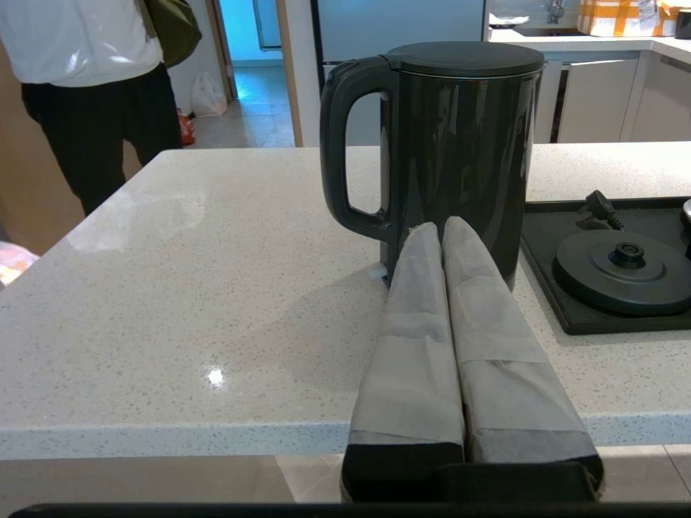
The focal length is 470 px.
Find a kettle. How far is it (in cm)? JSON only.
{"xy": [453, 151], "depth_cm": 36.9}
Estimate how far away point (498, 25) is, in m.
2.282
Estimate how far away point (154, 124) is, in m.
1.585
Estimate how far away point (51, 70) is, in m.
1.304
